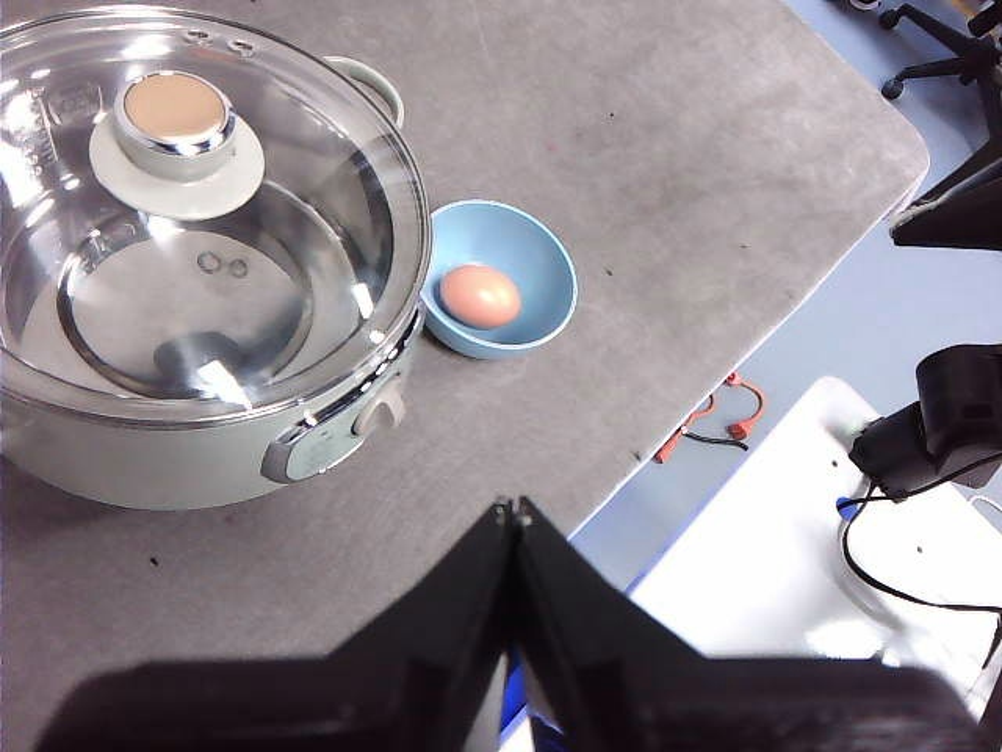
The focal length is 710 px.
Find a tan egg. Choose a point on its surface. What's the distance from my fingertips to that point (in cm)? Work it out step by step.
Where the fingertips would meet: at (511, 520), depth ≈ 13.3 cm
Tan egg: at (479, 295), depth ≈ 50.0 cm
Ahead = object depth − fingertip depth = 50.0 − 13.3 = 36.7 cm
Right of the fingertips ≈ -2.3 cm
Down from the fingertips ≈ -8.4 cm
Distance = √(ahead² + right² + down²) = √(36.7² + (-2.3)² + (-8.4)²) = 37.7 cm
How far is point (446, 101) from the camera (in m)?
0.620
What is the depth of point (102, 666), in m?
0.364
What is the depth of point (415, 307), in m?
0.373
